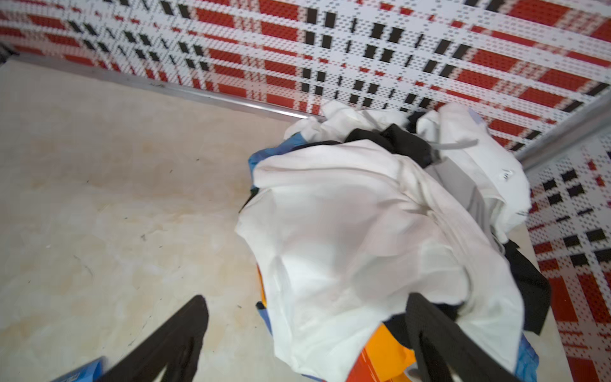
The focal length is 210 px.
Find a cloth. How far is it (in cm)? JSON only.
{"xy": [348, 187], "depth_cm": 25.8}
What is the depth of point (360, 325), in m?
0.199
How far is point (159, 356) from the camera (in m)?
0.069
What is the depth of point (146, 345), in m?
0.067
